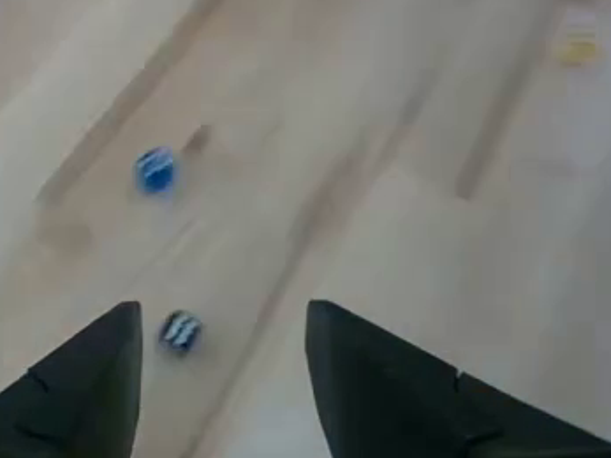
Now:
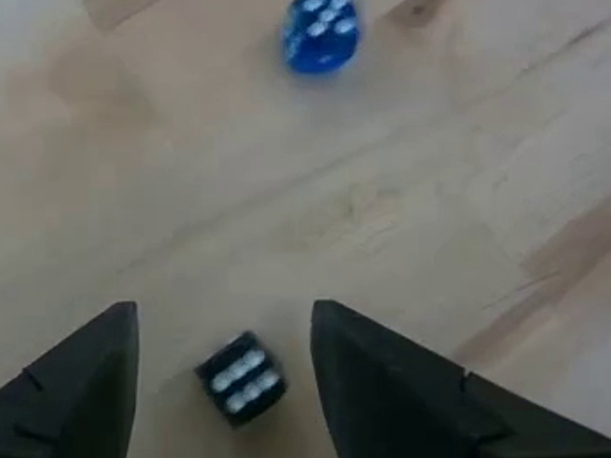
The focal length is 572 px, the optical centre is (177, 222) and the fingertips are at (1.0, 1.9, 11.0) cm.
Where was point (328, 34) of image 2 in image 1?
[157, 171]
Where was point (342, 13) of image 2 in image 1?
[162, 159]
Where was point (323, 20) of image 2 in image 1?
[153, 165]
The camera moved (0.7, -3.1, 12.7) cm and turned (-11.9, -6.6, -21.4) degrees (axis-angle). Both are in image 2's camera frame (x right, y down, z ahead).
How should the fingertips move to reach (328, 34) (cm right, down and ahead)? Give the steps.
Match in image 1: (157, 171)
Lens distortion: small
With the camera's turn undone = (157, 171) rotated by (11.9, 6.6, 21.4) degrees = (266, 58)
Shift in x = 266 − 328 = -62 px
Pixels from centre = 266 − 177 = 89 px
Depth = (focal length × move right − pixels from centre × move ahead) / shift = (572 × 0.7 − 89 × 12.7) / (-62) = (400.4 − 1130.3) / (-62) = -729.9 / (-62) = 11.8 cm
Right of the camera = (x − centre x) × depth / focal length = (328 − 177) × 11.8 / 572 = 3.1 cm
Down from the camera = (y − centre y) × depth / focal length = (34 − 222) × 11.8 / 572 = -3.9 cm
Offset = (right, down, depth) − fingertips = (3.1, -3.9, 11.8) − (1.0, 1.9, 11.0) = (2.1, -5.8, 0.8) cm
Between the fingers? no
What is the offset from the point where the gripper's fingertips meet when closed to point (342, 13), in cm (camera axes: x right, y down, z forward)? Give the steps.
Match in image 1: (162, 159)
Lens distortion: small
With the camera's turn undone = (162, 159) rotated by (11.9, 6.6, 21.4) degrees = (276, 47)
Shift in x = 276 − 342 = -66 px
Pixels from centre = 276 − 177 = 99 px
Depth = (focal length × move right − pixels from centre × move ahead) / shift = (572 × 0.7 − 99 × 12.7) / (-66) = (400.4 − 1257.3) / (-66) = -856.9 / (-66) = 13.0 cm
Right of the camera = (x − centre x) × depth / focal length = (342 − 177) × 13.0 / 572 = 3.8 cm
Down from the camera = (y − centre y) × depth / focal length = (13 − 222) × 13.0 / 572 = -4.8 cm
Offset = (right, down, depth) − fingertips = (3.8, -4.8, 13.0) − (1.0, 1.9, 11.0) = (2.8, -6.7, 2.0) cm
Between the fingers? no
